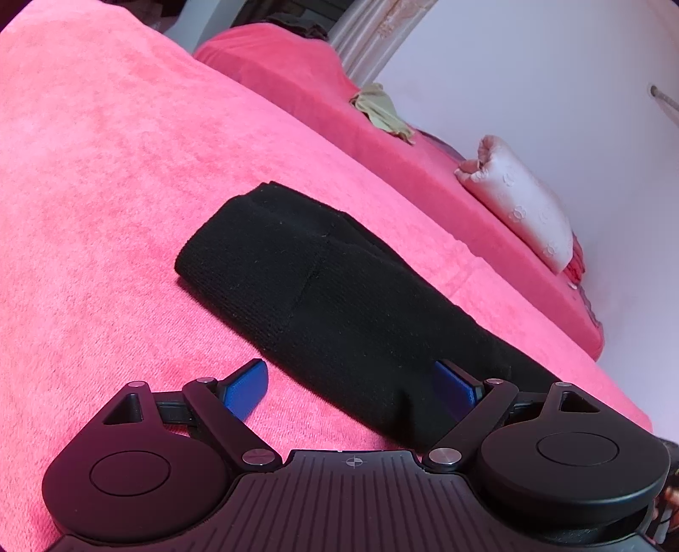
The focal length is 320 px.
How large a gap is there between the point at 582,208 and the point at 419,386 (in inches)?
69.52

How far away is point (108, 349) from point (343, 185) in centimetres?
27.5

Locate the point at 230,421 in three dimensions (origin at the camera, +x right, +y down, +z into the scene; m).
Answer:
(-0.033, 0.036, 0.076)

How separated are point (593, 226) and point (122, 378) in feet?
6.510

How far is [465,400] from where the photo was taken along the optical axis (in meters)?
0.115

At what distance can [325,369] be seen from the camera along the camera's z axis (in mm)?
162

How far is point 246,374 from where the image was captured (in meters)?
0.119

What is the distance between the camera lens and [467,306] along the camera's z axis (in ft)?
1.086

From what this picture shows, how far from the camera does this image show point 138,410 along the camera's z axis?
0.080 m

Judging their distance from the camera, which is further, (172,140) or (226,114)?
(226,114)

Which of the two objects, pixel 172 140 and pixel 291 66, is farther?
pixel 291 66

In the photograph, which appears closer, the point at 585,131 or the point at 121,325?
the point at 121,325

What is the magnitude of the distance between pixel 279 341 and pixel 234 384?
5.0 centimetres

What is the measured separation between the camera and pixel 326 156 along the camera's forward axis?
0.350 meters

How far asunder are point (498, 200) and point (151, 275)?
3.198ft

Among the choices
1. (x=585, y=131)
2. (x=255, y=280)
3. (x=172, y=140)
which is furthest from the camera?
(x=585, y=131)

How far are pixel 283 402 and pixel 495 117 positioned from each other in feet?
5.078

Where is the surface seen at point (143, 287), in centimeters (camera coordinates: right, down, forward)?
(-10.8, -0.1, 13.8)

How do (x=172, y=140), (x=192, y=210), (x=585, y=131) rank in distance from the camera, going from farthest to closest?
(x=585, y=131)
(x=172, y=140)
(x=192, y=210)

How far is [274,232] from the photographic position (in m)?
0.166

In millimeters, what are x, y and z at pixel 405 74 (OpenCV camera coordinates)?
(246, -983, 1205)

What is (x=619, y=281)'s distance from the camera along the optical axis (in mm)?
1146

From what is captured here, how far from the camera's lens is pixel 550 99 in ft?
3.575
